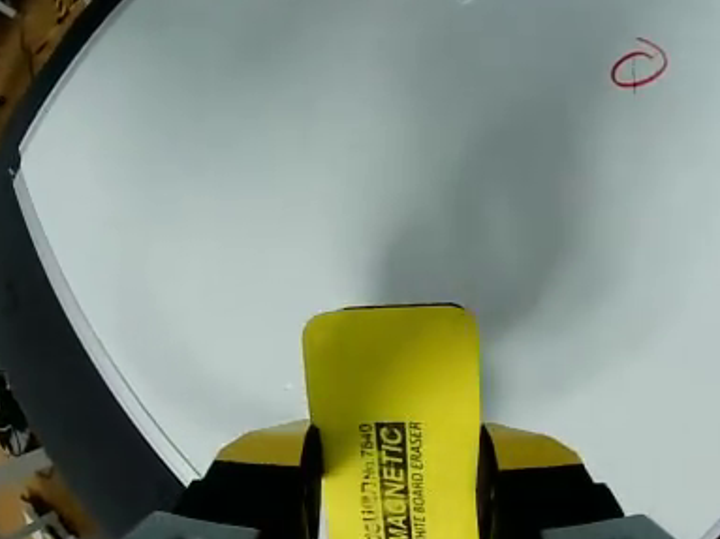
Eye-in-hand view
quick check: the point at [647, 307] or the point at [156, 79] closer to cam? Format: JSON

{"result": "point at [647, 307]"}

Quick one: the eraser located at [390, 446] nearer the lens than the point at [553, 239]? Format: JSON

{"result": true}

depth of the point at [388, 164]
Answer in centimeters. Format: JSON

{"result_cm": 17.8}

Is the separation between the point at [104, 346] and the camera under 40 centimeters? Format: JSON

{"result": true}

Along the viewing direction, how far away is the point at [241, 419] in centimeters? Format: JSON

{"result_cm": 19.4}

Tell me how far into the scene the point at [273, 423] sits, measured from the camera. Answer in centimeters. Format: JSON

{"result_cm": 19.0}

